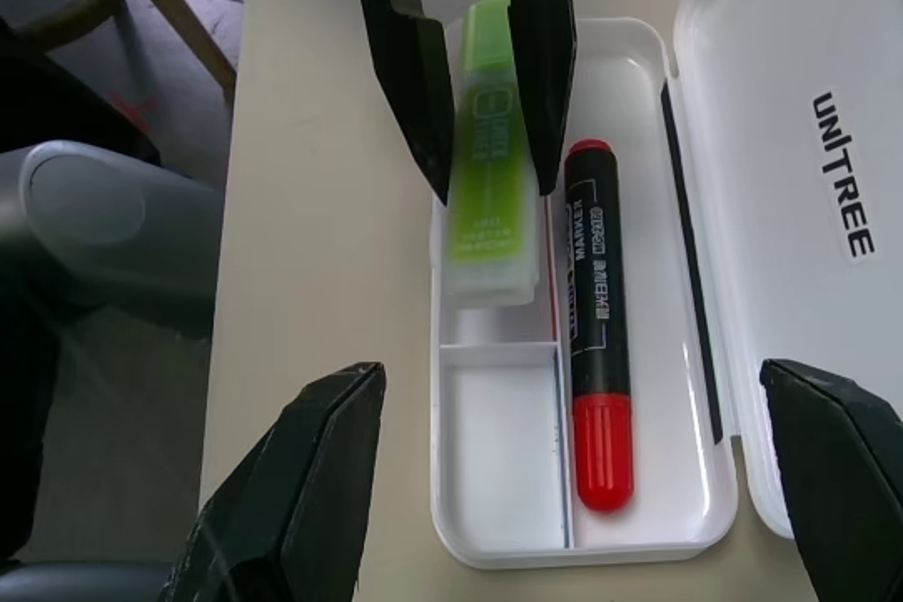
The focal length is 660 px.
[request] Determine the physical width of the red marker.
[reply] 16 millimeters
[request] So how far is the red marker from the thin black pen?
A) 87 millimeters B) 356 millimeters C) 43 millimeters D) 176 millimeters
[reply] C
